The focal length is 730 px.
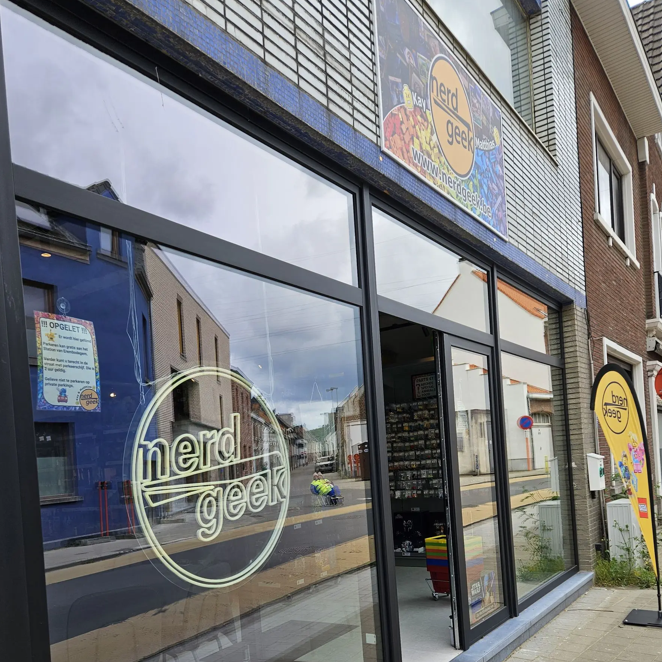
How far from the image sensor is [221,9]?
127 inches

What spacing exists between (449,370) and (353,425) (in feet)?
5.26

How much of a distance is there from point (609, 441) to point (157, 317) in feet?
17.6

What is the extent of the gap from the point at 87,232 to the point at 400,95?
285 cm

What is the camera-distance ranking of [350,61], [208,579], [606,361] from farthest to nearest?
[606,361]
[350,61]
[208,579]

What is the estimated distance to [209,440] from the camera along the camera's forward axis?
3066 millimetres

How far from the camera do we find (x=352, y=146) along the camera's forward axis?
419 centimetres

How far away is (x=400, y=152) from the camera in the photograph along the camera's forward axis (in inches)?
187

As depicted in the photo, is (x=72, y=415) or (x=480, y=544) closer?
(x=72, y=415)

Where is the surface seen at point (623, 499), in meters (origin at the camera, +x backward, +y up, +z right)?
(-8.87, -2.06, 3.57)

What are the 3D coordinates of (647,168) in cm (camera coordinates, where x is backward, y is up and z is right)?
(-1458, 323, 630)

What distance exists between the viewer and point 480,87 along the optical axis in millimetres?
6340

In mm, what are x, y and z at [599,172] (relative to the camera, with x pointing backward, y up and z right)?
(-10954, 2379, 4023)

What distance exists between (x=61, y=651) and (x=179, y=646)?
58cm

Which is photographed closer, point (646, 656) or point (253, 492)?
point (253, 492)

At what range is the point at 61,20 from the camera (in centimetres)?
263

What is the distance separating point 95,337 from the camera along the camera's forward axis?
2570mm

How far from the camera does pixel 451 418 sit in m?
5.54

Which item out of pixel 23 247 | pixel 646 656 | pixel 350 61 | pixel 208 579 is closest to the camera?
pixel 23 247

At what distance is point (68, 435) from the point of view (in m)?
2.42

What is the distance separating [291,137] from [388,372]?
5735 mm

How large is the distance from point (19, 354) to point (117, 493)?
64 centimetres

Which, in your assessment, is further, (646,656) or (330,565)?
(646,656)
